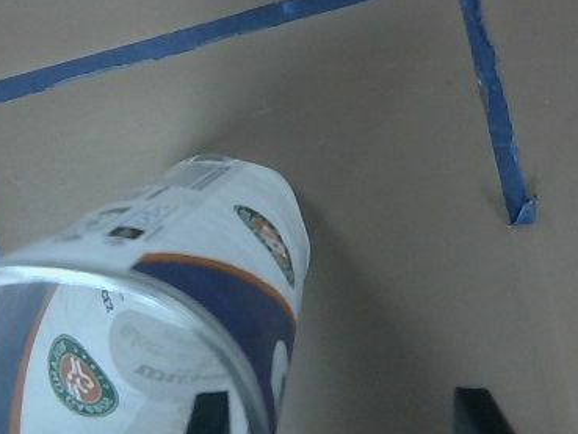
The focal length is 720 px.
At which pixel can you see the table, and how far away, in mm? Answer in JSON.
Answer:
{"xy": [406, 30], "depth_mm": 316}

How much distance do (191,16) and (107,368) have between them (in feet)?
0.544

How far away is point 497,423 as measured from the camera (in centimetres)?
14.2

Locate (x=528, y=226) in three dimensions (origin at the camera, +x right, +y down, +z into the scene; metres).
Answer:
(0.107, 0.004, 0.325)

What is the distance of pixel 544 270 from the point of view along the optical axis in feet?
1.075

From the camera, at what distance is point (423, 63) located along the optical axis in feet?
1.041

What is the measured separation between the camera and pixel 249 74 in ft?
1.063

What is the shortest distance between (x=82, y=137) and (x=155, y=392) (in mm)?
150

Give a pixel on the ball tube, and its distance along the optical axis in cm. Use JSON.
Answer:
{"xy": [173, 264], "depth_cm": 18.2}

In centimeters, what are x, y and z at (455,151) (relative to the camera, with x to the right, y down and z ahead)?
(7.4, -2.9, 32.2)

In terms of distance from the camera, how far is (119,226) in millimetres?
206

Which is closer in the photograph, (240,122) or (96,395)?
(96,395)

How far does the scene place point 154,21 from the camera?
32.4 centimetres

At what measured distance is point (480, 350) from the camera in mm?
336

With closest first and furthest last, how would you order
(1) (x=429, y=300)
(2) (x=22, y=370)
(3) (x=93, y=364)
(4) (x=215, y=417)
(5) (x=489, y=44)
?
(4) (x=215, y=417) → (2) (x=22, y=370) → (3) (x=93, y=364) → (5) (x=489, y=44) → (1) (x=429, y=300)

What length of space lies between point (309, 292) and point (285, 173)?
56mm

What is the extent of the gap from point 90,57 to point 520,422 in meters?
0.259

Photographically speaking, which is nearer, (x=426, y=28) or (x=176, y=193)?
(x=176, y=193)

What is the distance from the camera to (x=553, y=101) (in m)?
0.315
